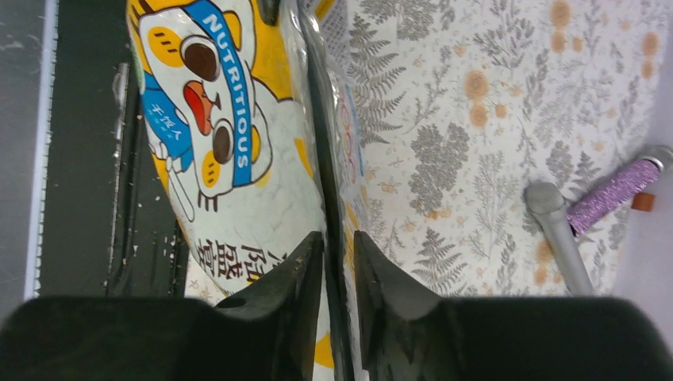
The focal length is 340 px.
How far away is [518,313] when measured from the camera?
0.107ft

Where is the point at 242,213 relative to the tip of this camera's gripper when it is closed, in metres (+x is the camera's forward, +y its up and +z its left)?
(0.054, 0.007, 0.057)

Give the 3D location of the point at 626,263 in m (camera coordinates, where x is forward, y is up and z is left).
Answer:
(0.607, -0.123, -0.513)

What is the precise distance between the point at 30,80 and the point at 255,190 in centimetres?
28.6

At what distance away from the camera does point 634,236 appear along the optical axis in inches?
23.67

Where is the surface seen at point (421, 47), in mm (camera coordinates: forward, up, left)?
(436, 188, -105)

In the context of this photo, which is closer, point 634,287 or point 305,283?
point 305,283

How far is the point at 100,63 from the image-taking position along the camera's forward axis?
1.079ft

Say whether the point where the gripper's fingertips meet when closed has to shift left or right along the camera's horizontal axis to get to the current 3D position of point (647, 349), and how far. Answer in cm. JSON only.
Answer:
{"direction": "right", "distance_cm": 2.8}

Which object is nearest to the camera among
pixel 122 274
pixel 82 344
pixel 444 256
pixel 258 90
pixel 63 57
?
pixel 82 344

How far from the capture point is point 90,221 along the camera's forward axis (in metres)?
0.342

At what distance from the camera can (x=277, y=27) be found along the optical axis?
0.152 m

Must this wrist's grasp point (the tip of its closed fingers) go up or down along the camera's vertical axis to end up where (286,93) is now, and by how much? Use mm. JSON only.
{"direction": "up", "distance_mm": 66}

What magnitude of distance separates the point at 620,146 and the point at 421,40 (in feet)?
1.338

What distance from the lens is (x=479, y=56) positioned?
1.523 feet

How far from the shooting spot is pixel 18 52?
0.309m

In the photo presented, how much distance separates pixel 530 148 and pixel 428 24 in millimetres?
239

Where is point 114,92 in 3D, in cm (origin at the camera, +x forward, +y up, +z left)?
(33.5, 10.0, 22.2)

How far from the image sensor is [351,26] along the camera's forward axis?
404 millimetres

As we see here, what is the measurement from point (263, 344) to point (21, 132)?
1.311 ft

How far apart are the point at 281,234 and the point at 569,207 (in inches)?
21.18

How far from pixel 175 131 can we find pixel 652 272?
2.462ft

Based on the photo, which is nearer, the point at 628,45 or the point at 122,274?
the point at 122,274

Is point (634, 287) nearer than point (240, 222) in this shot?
No

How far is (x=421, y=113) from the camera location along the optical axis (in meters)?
0.446

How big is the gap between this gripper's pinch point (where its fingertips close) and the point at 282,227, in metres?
0.048

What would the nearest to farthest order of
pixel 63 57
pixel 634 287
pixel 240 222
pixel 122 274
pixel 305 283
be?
pixel 305 283 → pixel 240 222 → pixel 63 57 → pixel 122 274 → pixel 634 287
